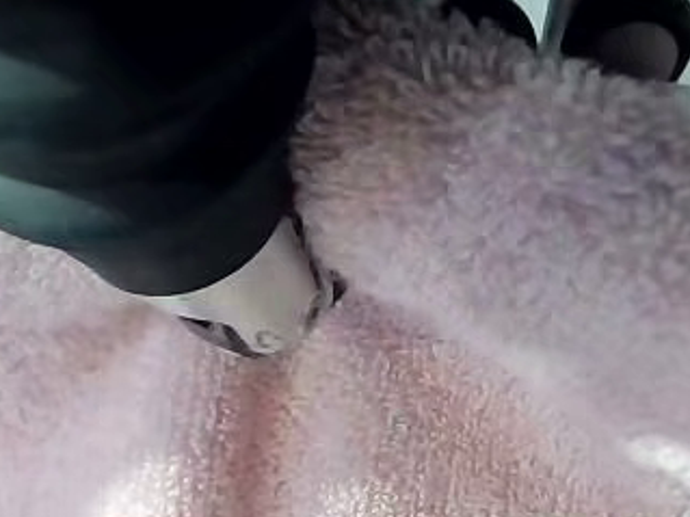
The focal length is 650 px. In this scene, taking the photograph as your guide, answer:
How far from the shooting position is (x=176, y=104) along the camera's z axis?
0.06 metres

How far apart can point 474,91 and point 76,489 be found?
105 millimetres

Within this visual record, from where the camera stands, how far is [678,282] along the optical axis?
107mm

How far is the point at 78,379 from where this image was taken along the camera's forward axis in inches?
4.89

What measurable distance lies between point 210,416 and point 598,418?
0.07 m

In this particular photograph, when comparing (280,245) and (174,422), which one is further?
(174,422)

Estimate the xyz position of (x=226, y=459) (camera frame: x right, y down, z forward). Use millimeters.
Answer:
(-21, 36, 120)

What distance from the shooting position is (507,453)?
0.13 metres

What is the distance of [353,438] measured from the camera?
0.12 meters

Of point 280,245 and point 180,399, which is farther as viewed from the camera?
point 180,399

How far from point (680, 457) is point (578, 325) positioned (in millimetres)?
35

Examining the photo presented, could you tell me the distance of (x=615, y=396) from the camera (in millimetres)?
118

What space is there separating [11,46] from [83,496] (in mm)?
101

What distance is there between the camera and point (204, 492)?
11.9cm

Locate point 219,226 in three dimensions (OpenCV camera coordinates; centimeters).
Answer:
(-1.5, -0.4, 8.0)

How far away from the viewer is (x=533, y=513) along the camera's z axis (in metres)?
0.13

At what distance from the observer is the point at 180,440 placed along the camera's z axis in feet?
0.39

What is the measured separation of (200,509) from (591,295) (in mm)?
78

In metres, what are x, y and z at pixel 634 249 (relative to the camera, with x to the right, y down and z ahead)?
(0.047, -0.001, 0.106)

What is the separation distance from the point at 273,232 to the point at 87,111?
0.109 ft

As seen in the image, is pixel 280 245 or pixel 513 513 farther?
pixel 513 513
